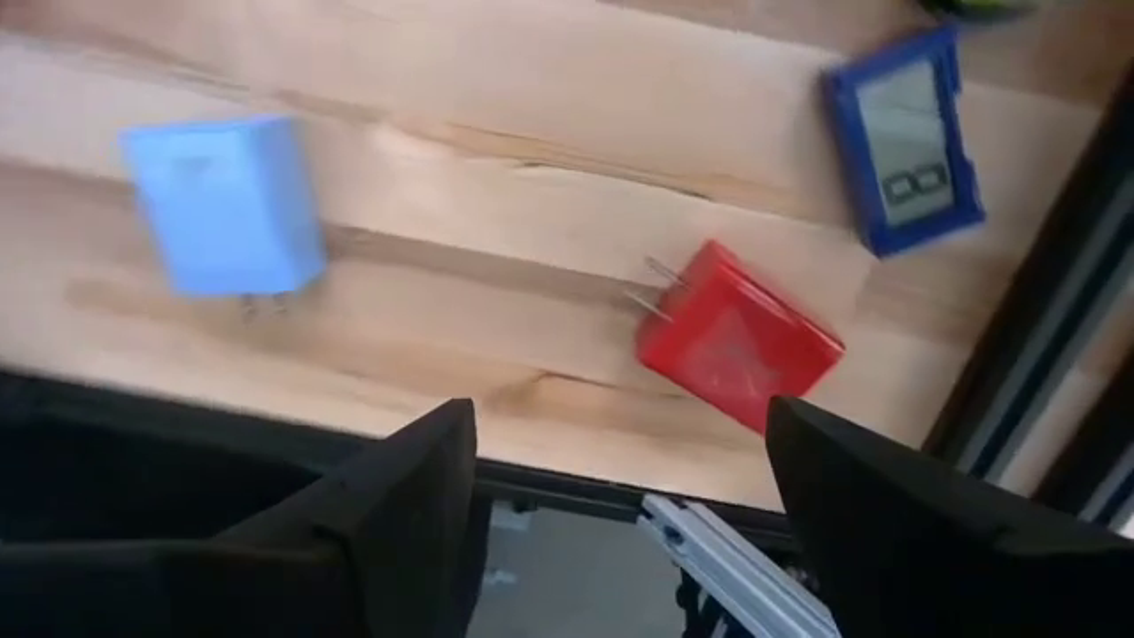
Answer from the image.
To move the view from the blue timer over to the light blue charger, should the camera pan left or right?
=> left
If a line-scan sensor read this frame column by column starting from the right edge, which would it capture first, the light blue charger or the blue timer?
=> the blue timer
